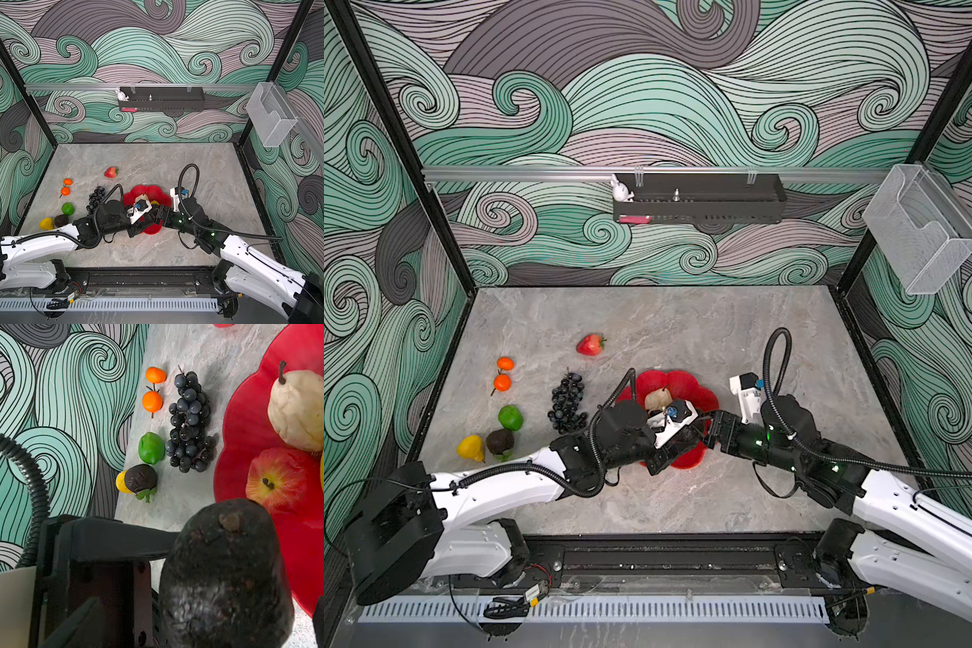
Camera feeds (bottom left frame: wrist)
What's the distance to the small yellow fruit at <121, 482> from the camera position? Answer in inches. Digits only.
22.2

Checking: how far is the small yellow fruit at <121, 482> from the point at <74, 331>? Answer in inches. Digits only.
16.3

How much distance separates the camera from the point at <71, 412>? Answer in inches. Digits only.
27.9

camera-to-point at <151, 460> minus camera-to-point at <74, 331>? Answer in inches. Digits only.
-6.7

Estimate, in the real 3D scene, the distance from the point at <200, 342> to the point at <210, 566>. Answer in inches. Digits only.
18.7

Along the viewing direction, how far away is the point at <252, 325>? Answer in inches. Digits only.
14.1

